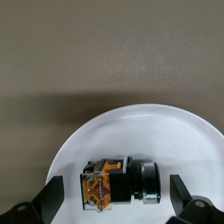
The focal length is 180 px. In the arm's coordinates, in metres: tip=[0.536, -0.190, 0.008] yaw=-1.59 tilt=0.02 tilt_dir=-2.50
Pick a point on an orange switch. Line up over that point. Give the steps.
Orange switch: pixel (118, 185)
Going straight down, the gripper lands at: (116, 178)
Error right in the picture ~ 0.002 m
Error up in the picture ~ 0.000 m
Picture right, in the arm's axes = (cos(yaw), sin(yaw)) = (cos(-1.59), sin(-1.59)) = (-0.019, -1.000)
Picture up, in the arm's axes = (-sin(yaw), cos(yaw)) = (1.000, -0.019)
Move = error right * picture right + error up * picture up = 0.002 * (-0.019, -1.000) + 0.000 * (1.000, -0.019) = (0.000, -0.002) m
New position = tip + move = (0.536, -0.190) + (0.000, -0.002) = (0.536, -0.192) m
Distance to move = sqrt(0.000**2 + (-0.002)**2) = 0.002 m
Lined up already (within 0.02 m)? 0.002 < 0.02, so yes
